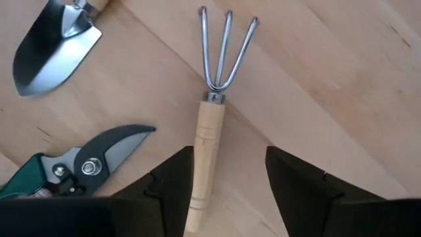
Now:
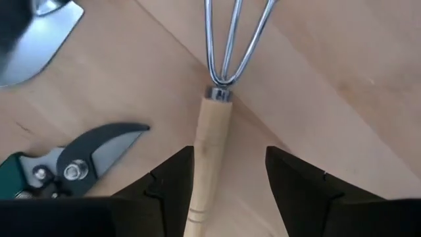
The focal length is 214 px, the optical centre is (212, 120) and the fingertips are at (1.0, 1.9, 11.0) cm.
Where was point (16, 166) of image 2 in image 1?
[37, 165]
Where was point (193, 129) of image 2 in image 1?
[193, 128]
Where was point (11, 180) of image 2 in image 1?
[33, 178]
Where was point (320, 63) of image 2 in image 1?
[295, 73]
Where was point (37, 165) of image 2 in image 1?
[56, 164]
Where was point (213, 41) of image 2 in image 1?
[208, 55]
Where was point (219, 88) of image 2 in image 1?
[214, 93]
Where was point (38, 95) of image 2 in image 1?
[59, 104]
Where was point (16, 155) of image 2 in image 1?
[37, 155]
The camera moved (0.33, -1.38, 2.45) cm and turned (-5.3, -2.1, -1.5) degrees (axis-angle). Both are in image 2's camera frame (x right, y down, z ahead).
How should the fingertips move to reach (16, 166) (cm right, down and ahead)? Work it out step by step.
Match in image 1: (37, 165)
Lens distortion: small
Without the rotation = (37, 165) rotated by (5.3, 2.1, 1.5) degrees = (51, 139)
Disparity in x = 51 - 16 = 35 px
Pixels from centre = 51 - 212 = -161 px
Depth = (focal length * move right - pixels from centre * move ahead) / disparity = (214 * 0.33 - (-161) * 2.45) / 35 = (70.62 - (-394.45)) / 35 = 465.07 / 35 = 13.3 cm
Right of the camera: about -12.4 cm
Down from the camera: about 2.9 cm
From the fingertips = (right, down, depth) - fingertips = (-12.4, 2.9, 13.3) - (1.0, 1.9, 11.0) = (-13.4, 1.0, 2.3) cm
Would the fingertips close on that exact spot? no
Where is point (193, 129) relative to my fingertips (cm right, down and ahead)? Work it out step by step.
Match in image 1: (193, 128)
Lens distortion: small
Without the rotation = (193, 128) rotated by (5.3, 2.1, 1.5) degrees = (201, 108)
Disparity in y = 108 - 129 = -21 px
Pixels from centre = 108 - 120 = -12 px
Depth = (focal length * move down - pixels from centre * move ahead) / disparity = (214 * (-1.38) - (-12) * 2.45) / (-21) = (-295.32 - (-29.4)) / (-21) = -265.92 / (-21) = 12.7 cm
Right of the camera = (x - centre x) * depth / focal length = (193 - 212) * 12.7 / 214 = -1.1 cm
Down from the camera = (y - centre y) * depth / focal length = (129 - 120) * 12.7 / 214 = 0.5 cm
From the fingertips = (right, down, depth) - fingertips = (-1.1, 0.5, 12.7) - (1.0, 1.9, 11.0) = (-2.1, -1.4, 1.7) cm
Would the fingertips close on that exact spot? no
